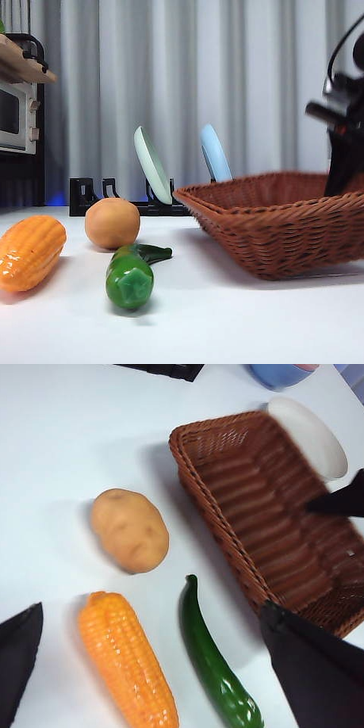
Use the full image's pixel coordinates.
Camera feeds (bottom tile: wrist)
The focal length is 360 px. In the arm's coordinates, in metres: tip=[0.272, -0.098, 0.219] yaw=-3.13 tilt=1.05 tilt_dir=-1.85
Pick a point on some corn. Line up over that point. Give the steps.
Corn: pixel (127, 664)
Where the gripper would land: (38, 713)
Error right in the picture ≈ 0.052 m
Error up in the picture ≈ 0.030 m
Picture right, in the arm's axes = (cos(yaw), sin(yaw)) = (cos(-3.13), sin(-3.13)) = (-1.000, -0.012)
Picture up, in the arm's axes = (-sin(yaw), cos(yaw)) = (0.012, -1.000)
Move = error right · picture right + error up · picture up = 0.052 · (-1.000, -0.012) + 0.030 · (0.012, -1.000) = (-0.052, -0.031) m
Goal = tip + move = (0.272, -0.098) + (-0.052, -0.031) = (0.220, -0.129) m
Length of the move = √((-0.052)² + (-0.031)²) = 0.061 m
Lined up before the move (within 0.02 m)? 0.061 ≥ 0.02, so no
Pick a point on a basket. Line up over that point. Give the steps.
Basket: pixel (274, 509)
Where the gripper would land: (38, 713)
Error right in the picture ≈ 0.270 m
Error up in the picture ≈ 0.277 m
Picture right, in the arm's axes = (cos(yaw), sin(yaw)) = (cos(-3.13), sin(-3.13)) = (-1.000, -0.012)
Picture up, in the arm's axes = (-sin(yaw), cos(yaw)) = (0.012, -1.000)
Move = error right · picture right + error up · picture up = 0.270 · (-1.000, -0.012) + 0.277 · (0.012, -1.000) = (-0.267, -0.280) m
Goal = tip + move = (0.272, -0.098) + (-0.267, -0.280) = (0.005, -0.378) m
Length of the move = √((-0.267)² + (-0.280)²) = 0.387 m
Lined up before the move (within 0.02 m)? 0.387 ≥ 0.02, so no
